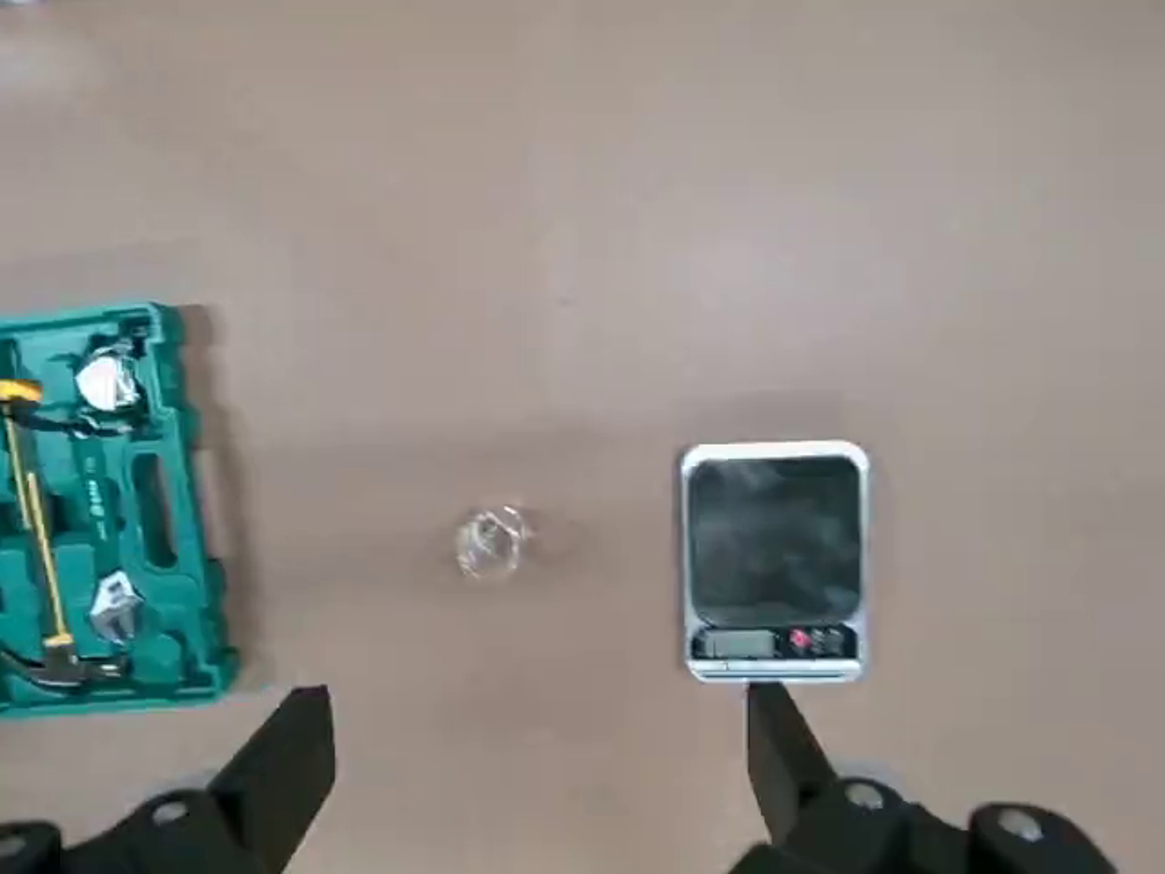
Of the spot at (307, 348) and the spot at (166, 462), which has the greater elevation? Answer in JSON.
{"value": "spot at (166, 462)"}
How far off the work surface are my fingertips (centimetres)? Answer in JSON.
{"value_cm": 43.9}
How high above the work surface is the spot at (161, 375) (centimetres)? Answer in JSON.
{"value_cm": 4.1}
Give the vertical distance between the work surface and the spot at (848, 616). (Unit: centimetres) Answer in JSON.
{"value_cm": 2.4}
